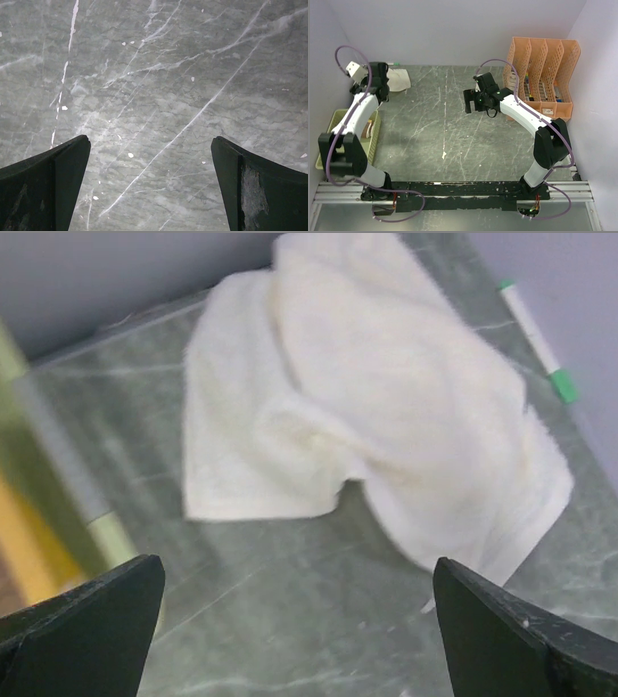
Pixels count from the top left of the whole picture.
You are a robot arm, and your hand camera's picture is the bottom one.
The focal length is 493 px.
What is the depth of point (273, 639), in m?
0.334
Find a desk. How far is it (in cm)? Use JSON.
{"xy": [292, 689], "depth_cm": 33.1}
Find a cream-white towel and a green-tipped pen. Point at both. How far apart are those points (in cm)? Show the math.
Cream-white towel: at (371, 404), depth: about 34.3 cm
Green-tipped pen: at (531, 337), depth: about 43.7 cm
Difference in the image plane: about 17.4 cm
Depth difference = 43.7 - 34.3 = 9.4 cm
Total distance = sqrt(difference in the image plane^2 + depth difference^2) = sqrt(17.4^2 + 9.4^2) = 19.8 cm
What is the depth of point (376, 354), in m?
0.350
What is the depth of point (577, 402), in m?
0.438
